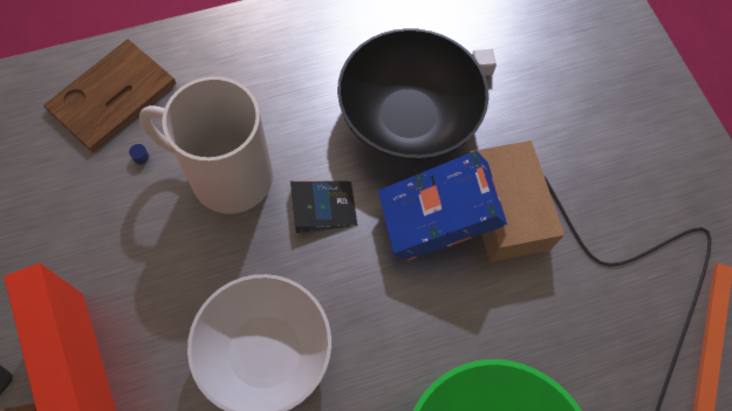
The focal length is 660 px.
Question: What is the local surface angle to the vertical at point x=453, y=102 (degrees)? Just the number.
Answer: 55

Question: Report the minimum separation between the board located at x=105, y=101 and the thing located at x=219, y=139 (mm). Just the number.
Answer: 60

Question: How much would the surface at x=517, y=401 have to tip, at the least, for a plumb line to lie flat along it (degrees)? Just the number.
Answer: 33

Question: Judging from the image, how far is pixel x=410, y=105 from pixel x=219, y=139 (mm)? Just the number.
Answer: 193

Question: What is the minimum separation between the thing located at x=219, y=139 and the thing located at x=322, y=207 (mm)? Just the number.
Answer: 20

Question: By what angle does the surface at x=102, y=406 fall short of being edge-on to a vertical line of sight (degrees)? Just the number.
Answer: 0

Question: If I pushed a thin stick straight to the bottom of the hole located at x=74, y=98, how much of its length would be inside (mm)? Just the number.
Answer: 3

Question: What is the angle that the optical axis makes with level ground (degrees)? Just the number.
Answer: 67

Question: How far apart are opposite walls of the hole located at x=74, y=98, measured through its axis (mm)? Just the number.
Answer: 22

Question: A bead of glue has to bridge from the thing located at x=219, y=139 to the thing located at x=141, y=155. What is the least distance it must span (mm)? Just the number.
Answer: 25

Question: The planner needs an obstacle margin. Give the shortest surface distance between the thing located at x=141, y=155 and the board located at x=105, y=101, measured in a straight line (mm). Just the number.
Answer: 30

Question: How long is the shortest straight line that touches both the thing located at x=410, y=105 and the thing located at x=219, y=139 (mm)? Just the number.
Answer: 75

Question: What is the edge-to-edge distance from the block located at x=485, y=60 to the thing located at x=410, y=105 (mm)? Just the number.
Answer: 18

